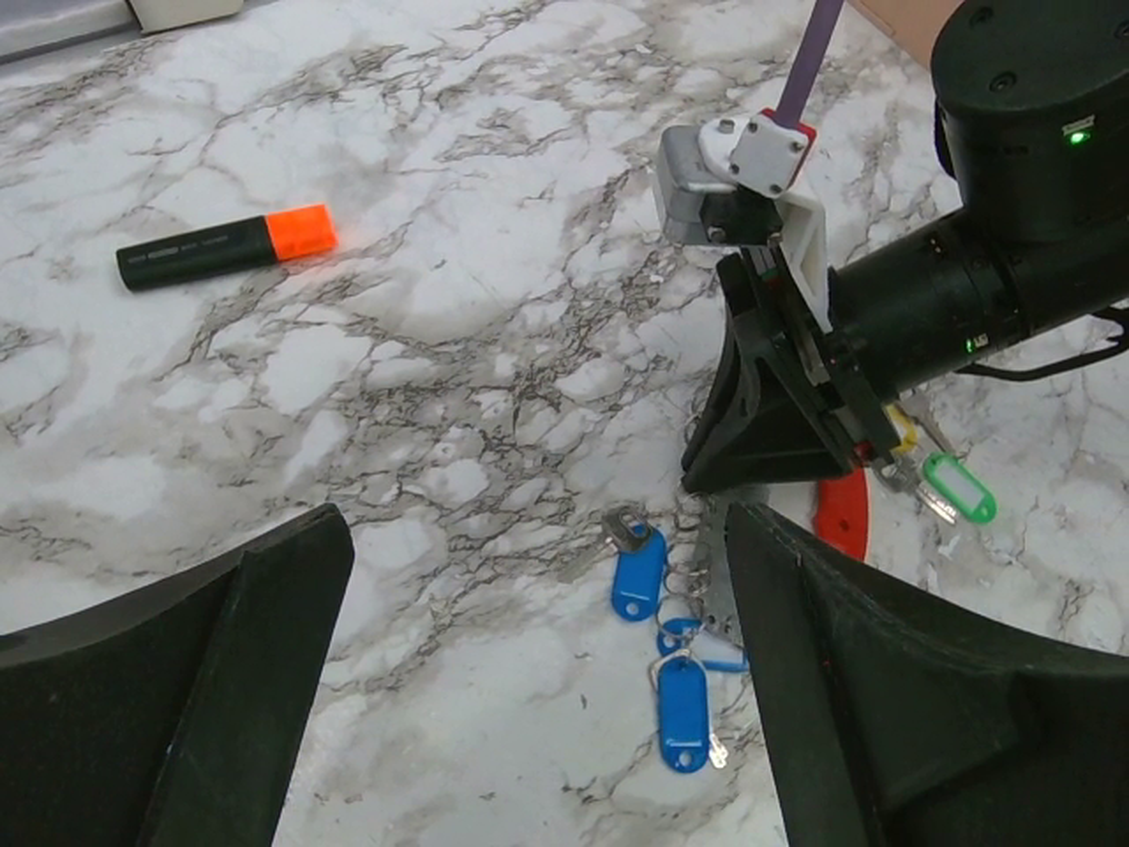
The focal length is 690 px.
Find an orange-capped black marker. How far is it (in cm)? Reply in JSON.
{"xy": [214, 253], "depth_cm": 35.0}
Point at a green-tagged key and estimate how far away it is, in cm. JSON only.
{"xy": [953, 486], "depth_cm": 38.9}
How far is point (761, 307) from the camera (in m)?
0.259
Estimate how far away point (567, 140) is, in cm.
44.7
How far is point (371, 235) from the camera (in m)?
0.387
